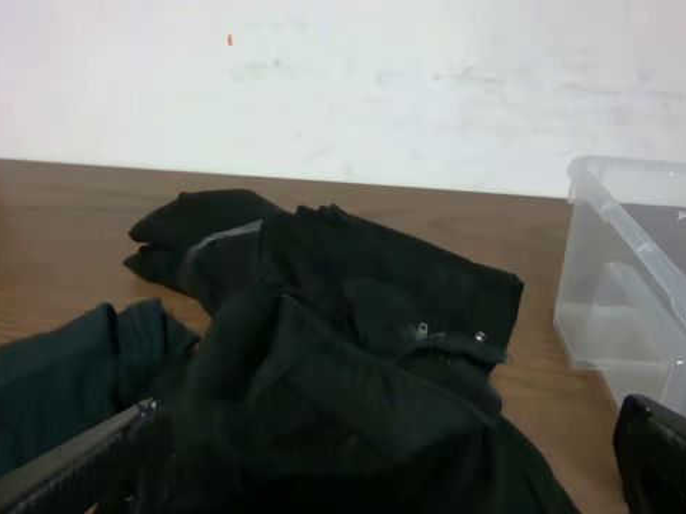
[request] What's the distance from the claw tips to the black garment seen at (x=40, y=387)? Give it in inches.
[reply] 9.6
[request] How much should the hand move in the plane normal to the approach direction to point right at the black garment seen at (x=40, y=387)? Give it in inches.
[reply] 7.3 left and 4.0 down
